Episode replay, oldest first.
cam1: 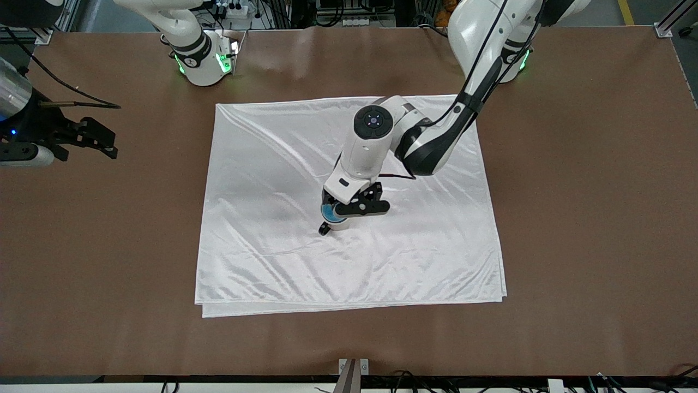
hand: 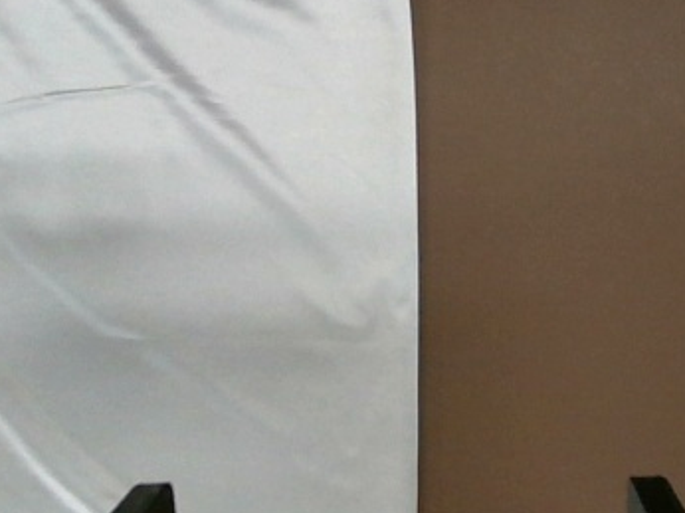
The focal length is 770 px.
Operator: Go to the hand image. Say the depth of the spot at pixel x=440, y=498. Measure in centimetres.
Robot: 56.8 centimeters
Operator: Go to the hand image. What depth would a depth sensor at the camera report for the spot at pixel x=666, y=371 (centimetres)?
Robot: 51.8 centimeters
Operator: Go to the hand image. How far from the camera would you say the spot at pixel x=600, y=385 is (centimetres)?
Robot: 52.7 centimeters
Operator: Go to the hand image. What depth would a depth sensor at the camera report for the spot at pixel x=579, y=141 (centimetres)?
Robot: 50.6 centimeters
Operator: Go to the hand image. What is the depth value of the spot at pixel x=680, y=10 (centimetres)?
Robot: 48.0 centimeters
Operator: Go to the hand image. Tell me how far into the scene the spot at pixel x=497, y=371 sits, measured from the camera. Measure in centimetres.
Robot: 54.5 centimeters
